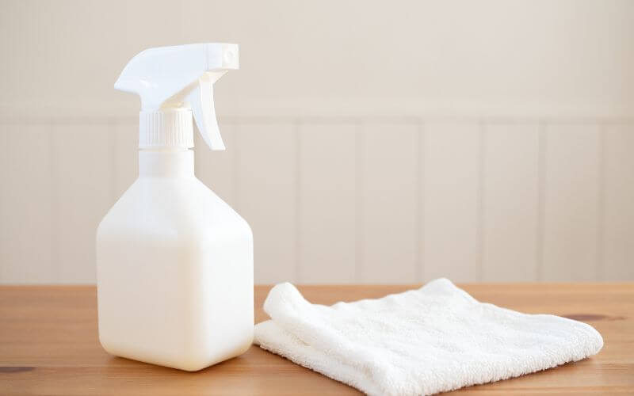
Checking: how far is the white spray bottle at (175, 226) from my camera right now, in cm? 61.6 centimeters
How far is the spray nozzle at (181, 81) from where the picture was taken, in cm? 62.5 centimeters
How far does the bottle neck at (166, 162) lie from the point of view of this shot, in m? 0.639 meters
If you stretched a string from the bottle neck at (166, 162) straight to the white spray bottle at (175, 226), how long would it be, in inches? 1.8 inches
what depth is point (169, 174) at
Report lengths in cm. 63.9 centimeters
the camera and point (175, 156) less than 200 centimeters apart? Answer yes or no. yes
